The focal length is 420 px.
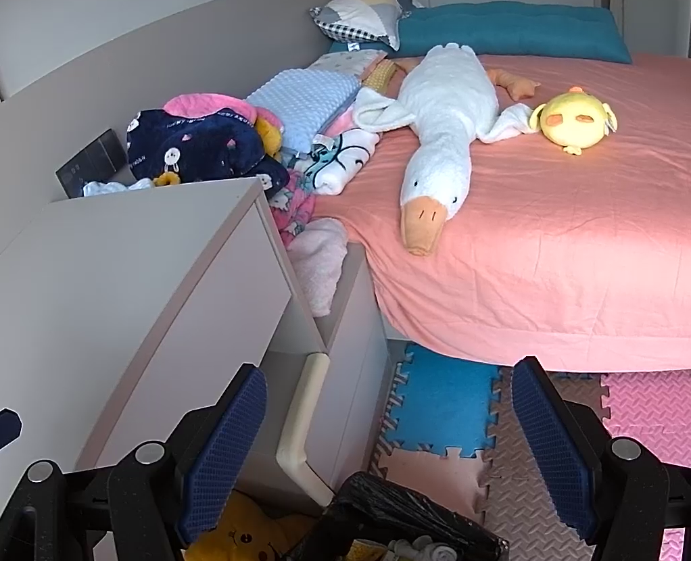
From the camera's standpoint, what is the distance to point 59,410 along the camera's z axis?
0.27 metres

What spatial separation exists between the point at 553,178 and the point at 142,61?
0.97 m

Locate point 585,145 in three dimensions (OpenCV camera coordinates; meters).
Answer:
(0.585, -0.331, 0.862)

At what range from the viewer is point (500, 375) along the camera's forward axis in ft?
3.33

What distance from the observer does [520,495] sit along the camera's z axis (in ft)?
2.50

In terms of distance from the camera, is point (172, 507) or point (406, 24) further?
point (406, 24)

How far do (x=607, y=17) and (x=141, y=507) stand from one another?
7.263 feet

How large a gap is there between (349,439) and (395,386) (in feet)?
1.03

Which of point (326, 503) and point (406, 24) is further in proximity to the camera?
point (406, 24)

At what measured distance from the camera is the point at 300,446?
0.56 metres

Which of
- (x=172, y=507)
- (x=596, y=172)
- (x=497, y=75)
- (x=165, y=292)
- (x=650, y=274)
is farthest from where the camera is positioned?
(x=497, y=75)

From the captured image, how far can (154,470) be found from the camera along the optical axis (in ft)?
0.26

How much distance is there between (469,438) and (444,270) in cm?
42.7

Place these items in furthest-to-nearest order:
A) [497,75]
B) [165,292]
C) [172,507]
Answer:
1. [497,75]
2. [165,292]
3. [172,507]

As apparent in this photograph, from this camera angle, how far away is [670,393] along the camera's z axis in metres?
0.80

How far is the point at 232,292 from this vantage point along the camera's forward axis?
0.42 meters

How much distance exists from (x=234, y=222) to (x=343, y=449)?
0.52m

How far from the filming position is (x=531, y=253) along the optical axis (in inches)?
29.13

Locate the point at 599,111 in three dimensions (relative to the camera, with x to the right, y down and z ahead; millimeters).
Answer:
(616, -416, 820)

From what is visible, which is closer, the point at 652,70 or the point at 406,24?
the point at 652,70

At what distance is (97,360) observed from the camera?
0.30 meters

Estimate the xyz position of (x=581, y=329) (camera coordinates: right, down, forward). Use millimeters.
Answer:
(518, 114, 809)

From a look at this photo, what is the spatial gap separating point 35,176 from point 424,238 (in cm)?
74.2
